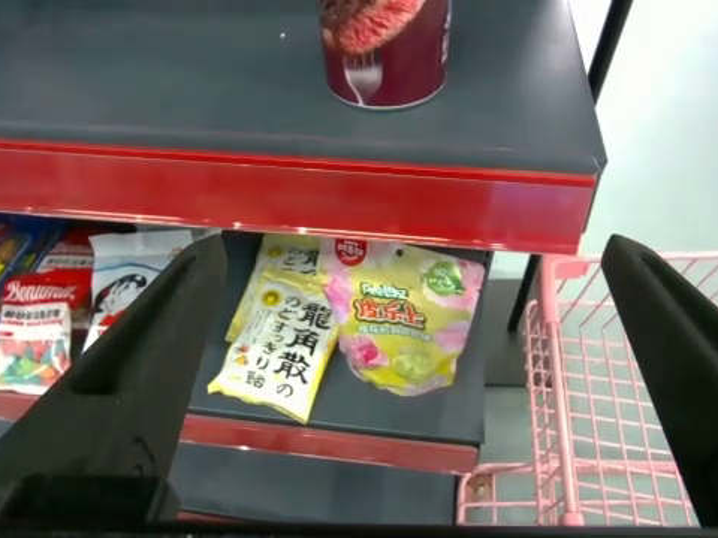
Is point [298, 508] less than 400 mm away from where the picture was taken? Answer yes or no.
No
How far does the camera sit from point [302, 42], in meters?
Roughly 0.304 m
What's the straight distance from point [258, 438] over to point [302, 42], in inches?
Roughly 18.3 in
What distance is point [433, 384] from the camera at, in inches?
Roughly 23.0 in
